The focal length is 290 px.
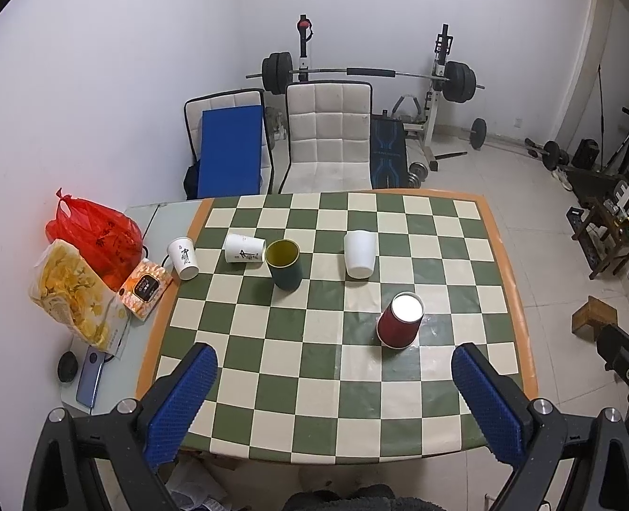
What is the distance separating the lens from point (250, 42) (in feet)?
5.839

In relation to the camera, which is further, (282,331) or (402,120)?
(402,120)

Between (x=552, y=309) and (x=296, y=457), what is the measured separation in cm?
166.6

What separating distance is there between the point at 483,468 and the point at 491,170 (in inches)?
86.43

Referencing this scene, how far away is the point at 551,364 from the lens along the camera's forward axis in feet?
3.527

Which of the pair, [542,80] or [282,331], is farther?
[542,80]

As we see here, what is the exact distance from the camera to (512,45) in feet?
4.912

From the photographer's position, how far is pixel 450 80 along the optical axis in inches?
63.30

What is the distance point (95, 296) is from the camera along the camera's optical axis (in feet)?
1.590

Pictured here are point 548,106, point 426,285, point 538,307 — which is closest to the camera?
point 426,285

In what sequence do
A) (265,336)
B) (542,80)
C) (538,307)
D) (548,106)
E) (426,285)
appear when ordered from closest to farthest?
(265,336)
(426,285)
(538,307)
(542,80)
(548,106)

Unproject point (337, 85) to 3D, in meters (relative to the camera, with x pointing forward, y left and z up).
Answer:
(1.139, -0.091, 0.764)

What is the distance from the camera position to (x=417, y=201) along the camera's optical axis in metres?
0.795

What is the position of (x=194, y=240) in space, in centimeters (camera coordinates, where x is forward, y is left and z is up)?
(75.4, 33.3, 4.2)

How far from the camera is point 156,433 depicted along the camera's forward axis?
66mm

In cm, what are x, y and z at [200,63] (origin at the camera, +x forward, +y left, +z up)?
(124.4, 64.0, 104.6)

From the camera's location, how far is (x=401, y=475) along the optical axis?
87.9 cm

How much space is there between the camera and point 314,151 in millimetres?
1380

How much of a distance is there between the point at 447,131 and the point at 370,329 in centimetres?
246.9

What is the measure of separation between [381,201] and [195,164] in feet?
3.346

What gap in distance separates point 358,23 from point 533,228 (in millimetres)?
1986

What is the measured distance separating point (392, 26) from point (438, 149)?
44.37 inches
